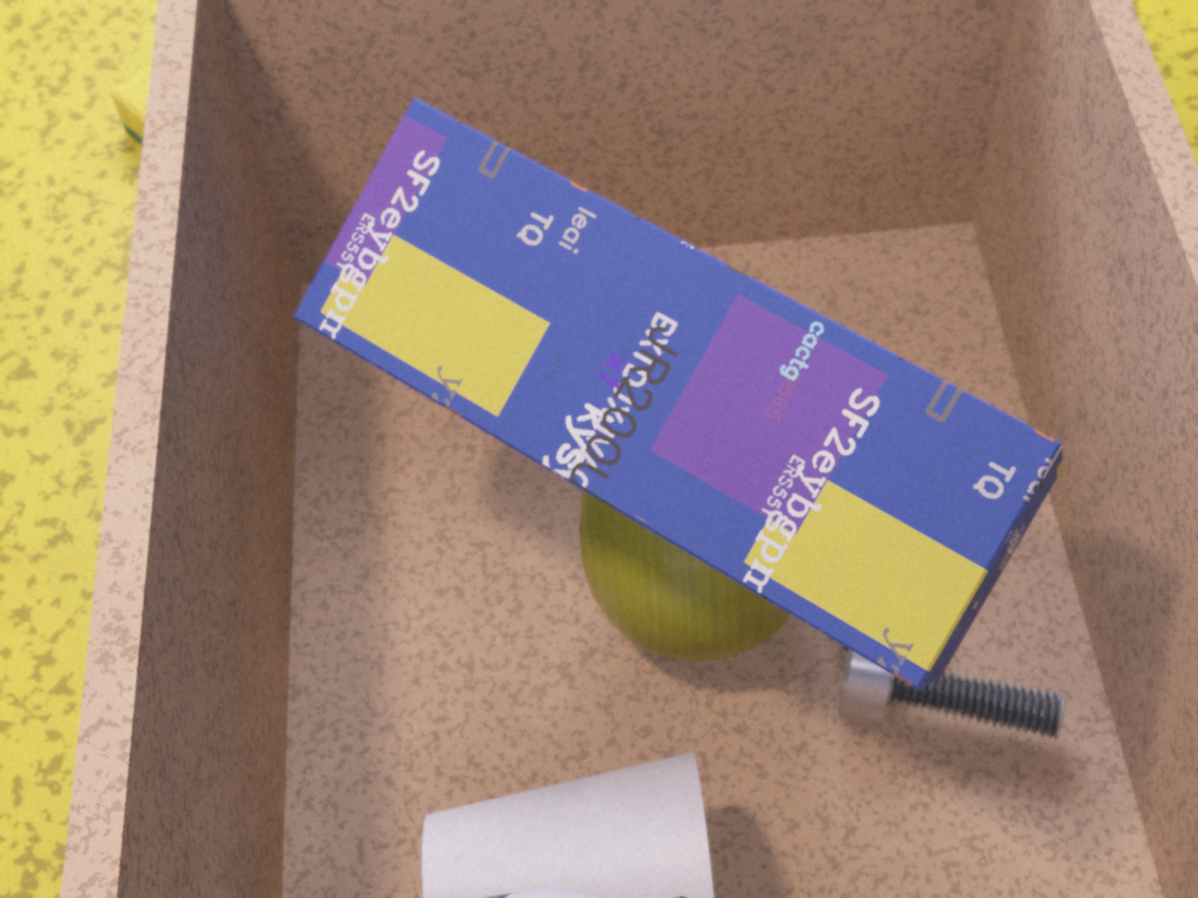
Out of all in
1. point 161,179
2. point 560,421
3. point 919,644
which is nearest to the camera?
point 919,644

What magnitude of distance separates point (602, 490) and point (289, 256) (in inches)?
10.35

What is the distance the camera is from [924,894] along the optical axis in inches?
20.51

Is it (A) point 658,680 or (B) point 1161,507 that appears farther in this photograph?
(A) point 658,680

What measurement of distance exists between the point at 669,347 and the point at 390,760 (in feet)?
0.643

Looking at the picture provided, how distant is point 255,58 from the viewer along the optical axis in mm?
580

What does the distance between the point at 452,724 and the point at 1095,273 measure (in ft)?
0.844

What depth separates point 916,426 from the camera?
0.420m

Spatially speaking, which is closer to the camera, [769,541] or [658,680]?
[769,541]

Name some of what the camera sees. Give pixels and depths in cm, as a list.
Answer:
- box [684, 393]: 43.8 cm

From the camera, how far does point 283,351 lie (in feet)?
2.046

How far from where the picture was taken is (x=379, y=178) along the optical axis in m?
0.467

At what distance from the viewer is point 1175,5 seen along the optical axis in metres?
0.754

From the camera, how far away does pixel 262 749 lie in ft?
1.709

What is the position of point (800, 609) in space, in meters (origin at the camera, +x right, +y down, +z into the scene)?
(0.051, 0.041, 0.424)

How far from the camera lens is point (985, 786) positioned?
1.773ft

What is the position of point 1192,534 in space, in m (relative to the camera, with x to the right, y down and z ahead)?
(0.165, 0.024, 0.463)

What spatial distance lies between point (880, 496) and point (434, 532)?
0.228 meters
